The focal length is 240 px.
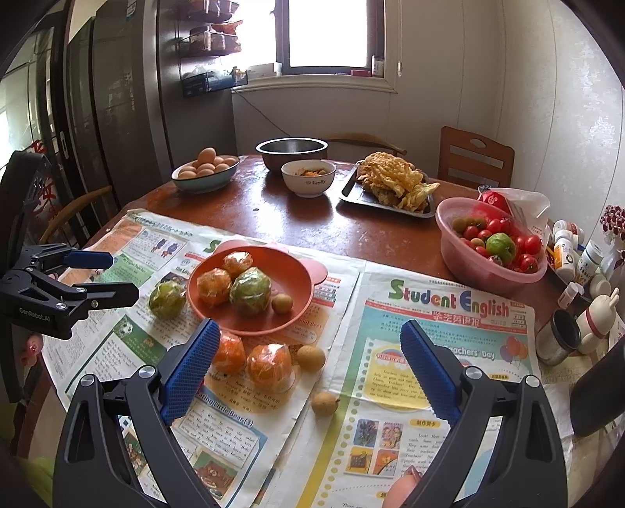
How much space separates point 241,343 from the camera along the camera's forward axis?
0.690 ft

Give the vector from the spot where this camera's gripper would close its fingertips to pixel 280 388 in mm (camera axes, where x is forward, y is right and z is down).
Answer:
(63, -28, 81)

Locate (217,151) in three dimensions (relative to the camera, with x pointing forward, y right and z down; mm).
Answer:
(1133, -496, -573)

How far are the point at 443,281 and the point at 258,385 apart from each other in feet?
0.845

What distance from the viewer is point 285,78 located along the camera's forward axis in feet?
3.355

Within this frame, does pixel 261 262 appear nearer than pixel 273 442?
No

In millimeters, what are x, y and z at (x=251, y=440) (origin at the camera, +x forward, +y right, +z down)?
(159, -50, 158)

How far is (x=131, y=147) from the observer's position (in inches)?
29.73

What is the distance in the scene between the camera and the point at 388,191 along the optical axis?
462 mm

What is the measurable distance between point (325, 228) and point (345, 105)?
1015 mm

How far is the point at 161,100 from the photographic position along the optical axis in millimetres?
660

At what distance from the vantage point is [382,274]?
0.311 meters

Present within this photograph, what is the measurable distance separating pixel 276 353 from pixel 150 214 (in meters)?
0.448

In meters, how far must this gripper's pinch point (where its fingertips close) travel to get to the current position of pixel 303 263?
0.171

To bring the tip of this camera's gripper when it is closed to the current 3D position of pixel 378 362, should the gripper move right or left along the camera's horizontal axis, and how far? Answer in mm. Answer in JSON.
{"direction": "right", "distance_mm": 69}

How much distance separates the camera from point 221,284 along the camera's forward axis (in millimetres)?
262

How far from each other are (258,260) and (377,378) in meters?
0.212

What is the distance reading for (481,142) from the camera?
0.841m

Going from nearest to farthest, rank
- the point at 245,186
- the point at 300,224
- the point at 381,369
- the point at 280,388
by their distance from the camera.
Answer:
1. the point at 280,388
2. the point at 381,369
3. the point at 300,224
4. the point at 245,186

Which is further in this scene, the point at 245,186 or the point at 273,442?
the point at 245,186

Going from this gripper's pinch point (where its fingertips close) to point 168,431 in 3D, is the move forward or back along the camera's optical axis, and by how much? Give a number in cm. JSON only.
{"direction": "back", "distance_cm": 8.4}

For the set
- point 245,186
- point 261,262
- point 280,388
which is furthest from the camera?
point 245,186

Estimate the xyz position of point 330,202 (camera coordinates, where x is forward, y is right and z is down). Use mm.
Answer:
(482, 42, -114)

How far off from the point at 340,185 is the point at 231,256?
0.311 meters

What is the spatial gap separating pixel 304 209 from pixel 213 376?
1.117 ft

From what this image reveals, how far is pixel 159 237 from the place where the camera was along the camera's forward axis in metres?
0.388

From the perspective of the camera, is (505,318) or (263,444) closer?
(263,444)
